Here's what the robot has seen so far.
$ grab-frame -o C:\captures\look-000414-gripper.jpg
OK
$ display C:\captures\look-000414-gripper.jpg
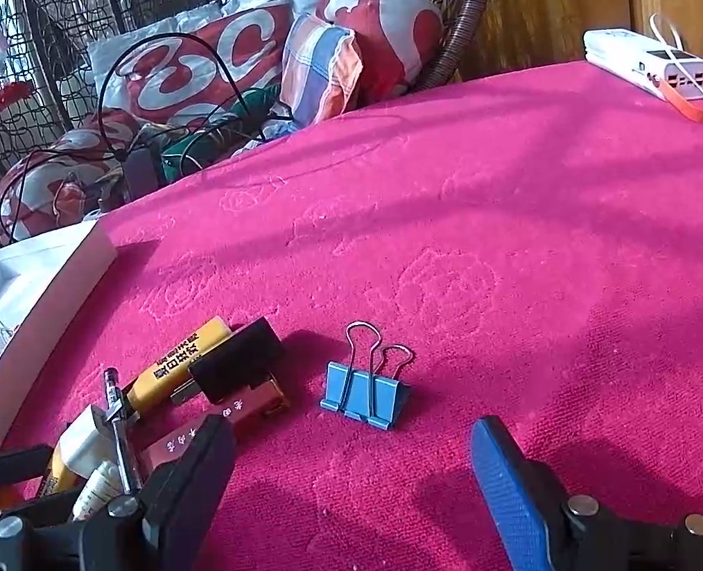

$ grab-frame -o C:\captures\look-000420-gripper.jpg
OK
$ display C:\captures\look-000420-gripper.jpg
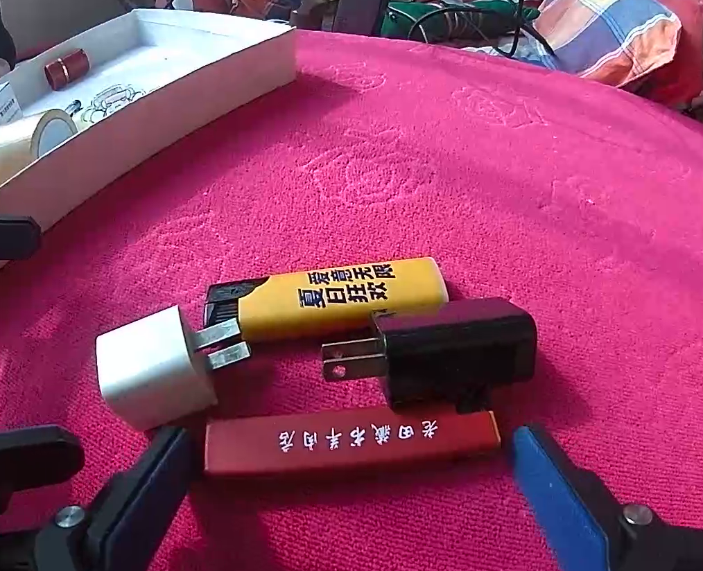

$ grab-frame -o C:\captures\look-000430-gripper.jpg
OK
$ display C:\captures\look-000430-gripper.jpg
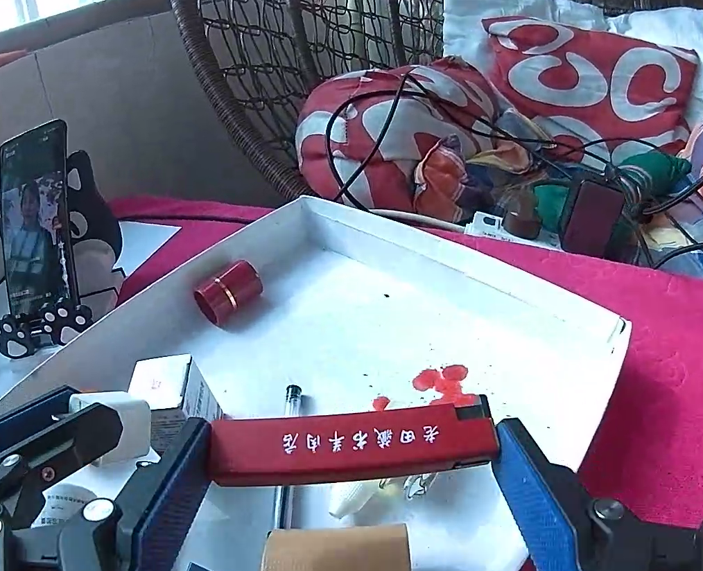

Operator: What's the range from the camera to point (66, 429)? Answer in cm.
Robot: 12
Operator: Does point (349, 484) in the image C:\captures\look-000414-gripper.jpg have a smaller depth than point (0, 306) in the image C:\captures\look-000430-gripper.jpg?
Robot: yes
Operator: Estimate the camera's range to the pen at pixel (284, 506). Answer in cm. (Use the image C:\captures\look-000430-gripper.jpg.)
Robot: 17
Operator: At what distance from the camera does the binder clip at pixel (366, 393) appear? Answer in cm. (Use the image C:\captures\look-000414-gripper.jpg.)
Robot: 16
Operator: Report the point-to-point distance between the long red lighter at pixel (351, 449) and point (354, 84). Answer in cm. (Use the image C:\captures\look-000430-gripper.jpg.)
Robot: 40
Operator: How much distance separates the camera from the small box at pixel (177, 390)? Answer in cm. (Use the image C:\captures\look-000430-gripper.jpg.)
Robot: 17
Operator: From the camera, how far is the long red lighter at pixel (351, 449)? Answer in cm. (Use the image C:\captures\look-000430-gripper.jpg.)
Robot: 10
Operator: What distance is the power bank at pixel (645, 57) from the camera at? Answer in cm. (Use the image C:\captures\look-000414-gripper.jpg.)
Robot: 29
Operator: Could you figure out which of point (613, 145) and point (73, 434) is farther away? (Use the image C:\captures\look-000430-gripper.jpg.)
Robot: point (613, 145)
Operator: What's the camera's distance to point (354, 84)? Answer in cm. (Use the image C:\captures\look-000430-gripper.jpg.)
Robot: 41
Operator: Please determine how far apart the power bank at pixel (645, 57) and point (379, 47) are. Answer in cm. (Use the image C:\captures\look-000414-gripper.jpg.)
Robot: 27
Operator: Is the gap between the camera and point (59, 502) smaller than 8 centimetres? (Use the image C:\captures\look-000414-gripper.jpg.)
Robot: no
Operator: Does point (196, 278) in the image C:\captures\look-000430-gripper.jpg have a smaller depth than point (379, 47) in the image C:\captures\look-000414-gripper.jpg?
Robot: yes
